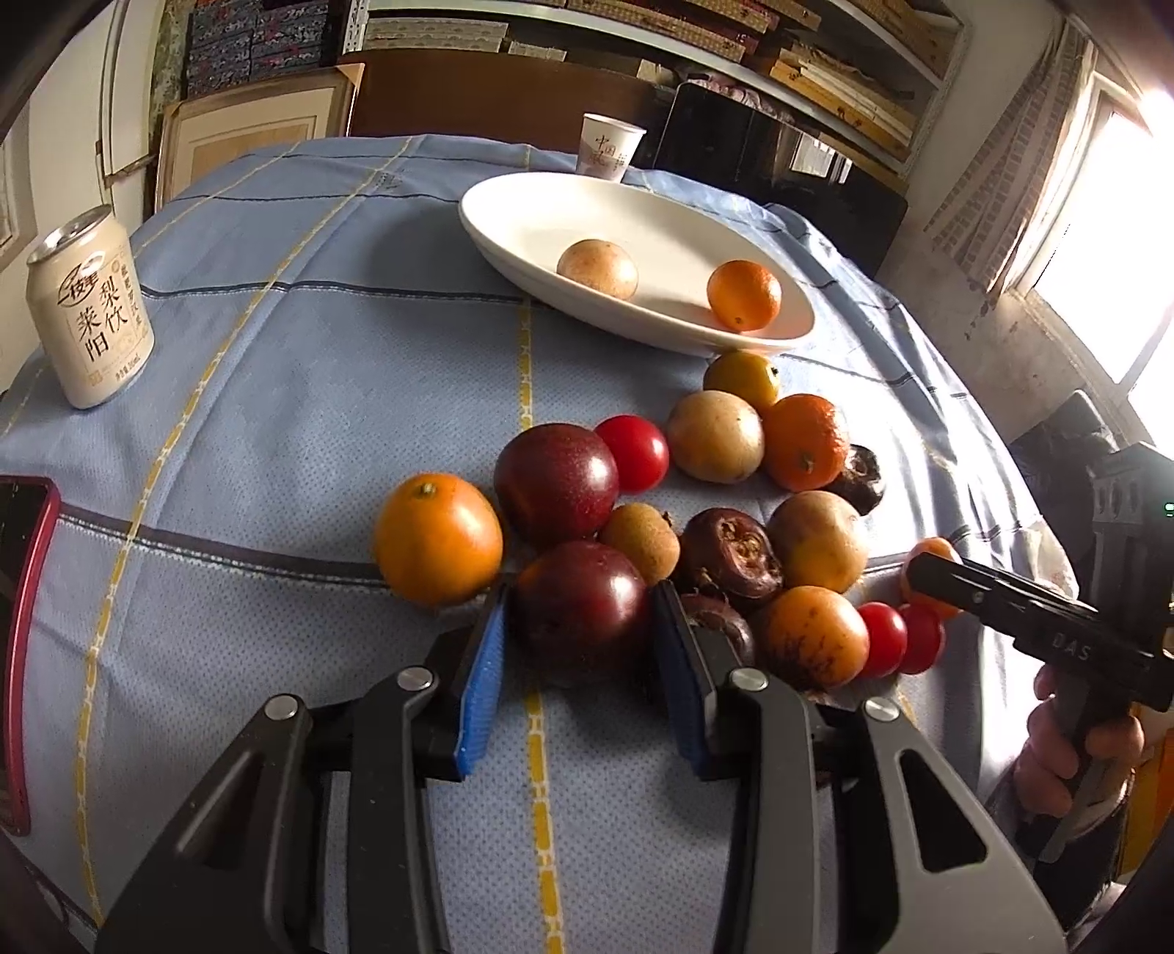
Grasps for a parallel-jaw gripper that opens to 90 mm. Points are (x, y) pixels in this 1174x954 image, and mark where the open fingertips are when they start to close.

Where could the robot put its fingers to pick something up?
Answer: [[344, 565], [525, 559]]

